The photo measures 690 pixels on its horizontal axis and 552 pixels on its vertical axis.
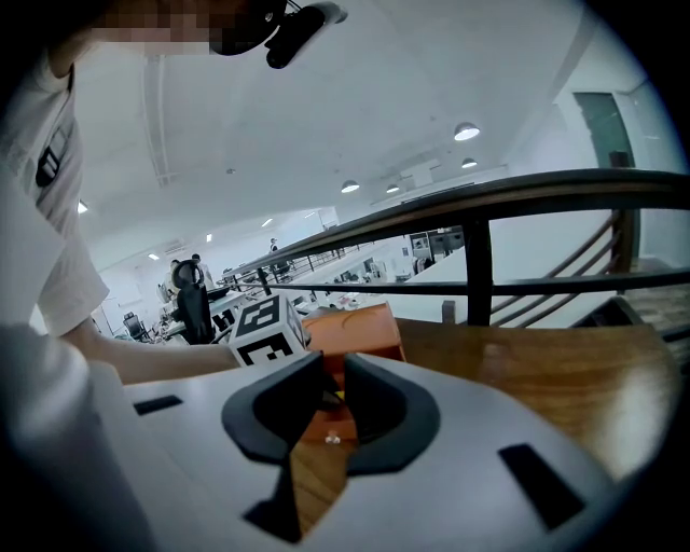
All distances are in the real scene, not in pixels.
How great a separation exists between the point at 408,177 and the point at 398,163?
0.59 m

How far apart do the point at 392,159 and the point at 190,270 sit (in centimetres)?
539.4

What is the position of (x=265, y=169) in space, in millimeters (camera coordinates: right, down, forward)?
(-1637, -2417, 3136)

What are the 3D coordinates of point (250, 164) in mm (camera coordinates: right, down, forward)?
(-1853, -2378, 2818)

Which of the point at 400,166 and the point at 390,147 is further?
the point at 400,166

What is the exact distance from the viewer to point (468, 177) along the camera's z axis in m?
4.04

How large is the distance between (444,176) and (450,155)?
749 mm

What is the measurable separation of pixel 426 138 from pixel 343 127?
2.34 m

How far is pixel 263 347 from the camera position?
5.83 inches

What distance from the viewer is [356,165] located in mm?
4103

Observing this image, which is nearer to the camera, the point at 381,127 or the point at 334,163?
the point at 381,127

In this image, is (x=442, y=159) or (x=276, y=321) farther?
(x=442, y=159)

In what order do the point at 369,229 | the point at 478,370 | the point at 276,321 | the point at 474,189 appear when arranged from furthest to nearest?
the point at 369,229, the point at 474,189, the point at 478,370, the point at 276,321

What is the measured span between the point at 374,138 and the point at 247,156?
2825mm

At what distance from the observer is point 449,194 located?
0.874ft

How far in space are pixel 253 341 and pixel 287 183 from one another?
457.5cm

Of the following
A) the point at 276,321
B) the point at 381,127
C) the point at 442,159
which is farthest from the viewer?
the point at 442,159

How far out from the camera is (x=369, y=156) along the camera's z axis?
3792mm

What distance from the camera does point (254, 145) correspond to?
2.38 m

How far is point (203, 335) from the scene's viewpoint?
30.32 inches

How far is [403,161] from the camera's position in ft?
14.00

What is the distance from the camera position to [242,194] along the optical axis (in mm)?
3343

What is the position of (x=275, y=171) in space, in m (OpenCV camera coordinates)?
(-1.469, -2.454, 3.313)
